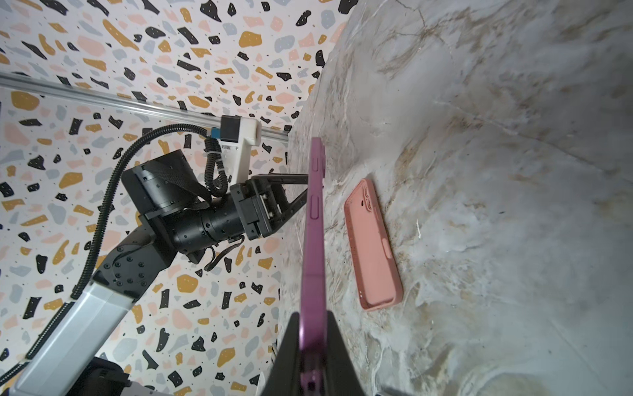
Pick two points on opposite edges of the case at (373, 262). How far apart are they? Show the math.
Real size ≈ 15.6 cm
Opposite edges: (356, 186), (384, 308)
Size in pixels = √((384 − 356)² + (308 − 186)²) = 125 px
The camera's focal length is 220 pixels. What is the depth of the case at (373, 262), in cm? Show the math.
Distance from the camera = focal length × real size ÷ size in pixels = 220 × 15.6 ÷ 125 = 27.5 cm
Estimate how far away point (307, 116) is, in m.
0.643
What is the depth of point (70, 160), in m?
0.691
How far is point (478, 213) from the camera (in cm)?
16.7
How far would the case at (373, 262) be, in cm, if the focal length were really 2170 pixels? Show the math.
Distance from the camera = focal length × real size ÷ size in pixels = 2170 × 15.6 ÷ 125 = 270.8 cm
